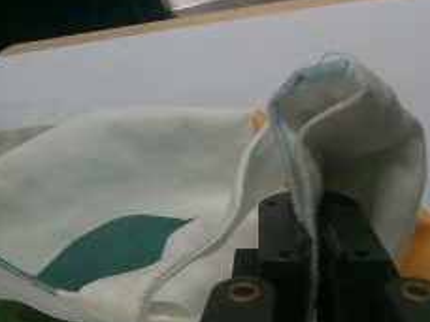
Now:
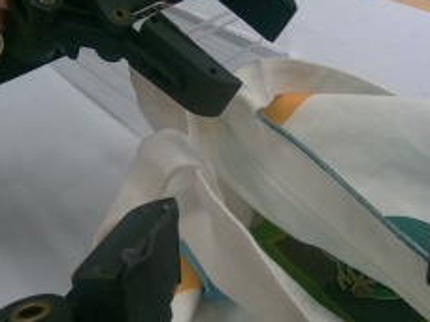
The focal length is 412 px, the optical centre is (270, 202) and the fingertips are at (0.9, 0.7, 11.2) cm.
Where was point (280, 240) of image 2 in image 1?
[20, 310]
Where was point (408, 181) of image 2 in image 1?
[103, 189]
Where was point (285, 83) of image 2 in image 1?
out of view
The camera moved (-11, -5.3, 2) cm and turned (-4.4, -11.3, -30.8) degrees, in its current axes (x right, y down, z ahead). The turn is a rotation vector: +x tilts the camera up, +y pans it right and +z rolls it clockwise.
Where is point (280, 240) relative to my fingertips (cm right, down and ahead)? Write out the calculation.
In image 1: (20, 310)
Lens distortion: small
With the camera's turn undone = (20, 310) rotated by (4.4, 11.3, 30.8) degrees = (109, 161)
Disparity in x = 109 - 280 = -171 px
Pixels from centre = 109 - 270 = -161 px
Depth = (focal length * move right - pixels from centre * move ahead) / disparity = (412 * (-11) - (-161) * 2) / (-171) = (-4532 - (-322)) / (-171) = -4210 / (-171) = 24.6 cm
Right of the camera = (x - centre x) * depth / focal length = (280 - 270) * 24.6 / 412 = 0.6 cm
Down from the camera = (y - centre y) * depth / focal length = (240 - 202) * 24.6 / 412 = 2.3 cm
Offset = (right, down, depth) - fingertips = (0.6, 2.3, 24.6) - (0.9, 0.7, 11.2) = (-0.3, 1.6, 13.4) cm
If I closed now, would that point be between the fingertips? no
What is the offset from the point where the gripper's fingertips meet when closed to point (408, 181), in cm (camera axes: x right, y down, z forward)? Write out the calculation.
In image 1: (103, 189)
Lens distortion: small
With the camera's turn undone = (103, 189) rotated by (4.4, 11.3, 30.8) degrees = (223, 100)
Disparity in x = 223 - 408 = -185 px
Pixels from centre = 223 - 270 = -47 px
Depth = (focal length * move right - pixels from centre * move ahead) / disparity = (412 * (-11) - (-47) * 2) / (-185) = (-4532 - (-94)) / (-185) = -4438 / (-185) = 24.0 cm
Right of the camera = (x - centre x) * depth / focal length = (408 - 270) * 24.0 / 412 = 8.0 cm
Down from the camera = (y - centre y) * depth / focal length = (181 - 202) * 24.0 / 412 = -1.2 cm
Offset = (right, down, depth) - fingertips = (8.0, -1.2, 24.0) - (0.9, 0.7, 11.2) = (7.1, -1.9, 12.8) cm
If I closed now, would that point be between the fingertips? no
